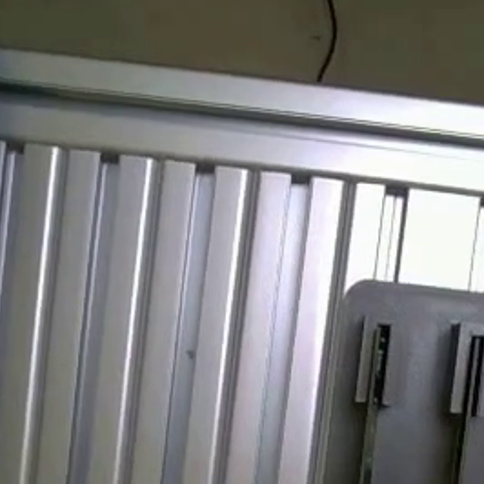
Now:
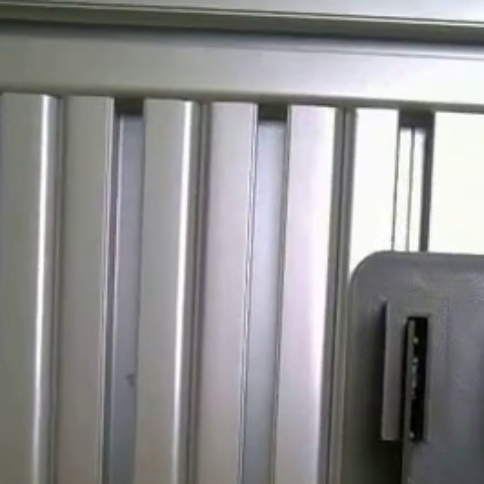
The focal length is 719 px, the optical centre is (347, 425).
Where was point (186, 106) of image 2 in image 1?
[243, 173]
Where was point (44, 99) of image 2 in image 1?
[148, 161]
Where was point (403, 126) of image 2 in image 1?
[387, 195]
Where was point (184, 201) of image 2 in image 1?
[237, 236]
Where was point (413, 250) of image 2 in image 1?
[388, 279]
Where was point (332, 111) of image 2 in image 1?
[340, 183]
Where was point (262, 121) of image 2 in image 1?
[293, 185]
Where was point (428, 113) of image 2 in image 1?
[405, 189]
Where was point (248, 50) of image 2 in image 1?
[287, 137]
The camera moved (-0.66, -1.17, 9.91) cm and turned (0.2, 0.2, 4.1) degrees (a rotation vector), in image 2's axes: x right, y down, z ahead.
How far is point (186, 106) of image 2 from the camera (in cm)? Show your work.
Match in image 1: (243, 173)
Lens distortion: small
With the camera's turn undone = (243, 173) rotated by (-0.2, -0.2, -4.1) degrees = (223, 184)
Disparity in y = 184 − 106 = 78 px
Pixels from centre = 184 − 425 = -241 px
Depth = (focal length × move down − pixels from centre × move ahead) ÷ disparity = (719 × (-1.17) − (-241) × 9.91) ÷ 78 = (-841.23 − (-2388.31)) ÷ 78 = 1547.08 ÷ 78 = 19.8 cm
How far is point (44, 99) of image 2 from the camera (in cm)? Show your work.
Match in image 1: (148, 161)
Lens distortion: small
With the camera's turn undone = (148, 161) rotated by (-0.2, -0.2, -4.1) degrees = (127, 179)
Disparity in x = 127 − 44 = 83 px
Pixels from centre = 127 − 347 = -220 px
Depth = (focal length × move right − pixels from centre × move ahead) ÷ disparity = (719 × (-0.66) − (-220) × 9.91) ÷ 83 = (-474.54 − (-2180.2)) ÷ 83 = 1705.66 ÷ 83 = 20.6 cm
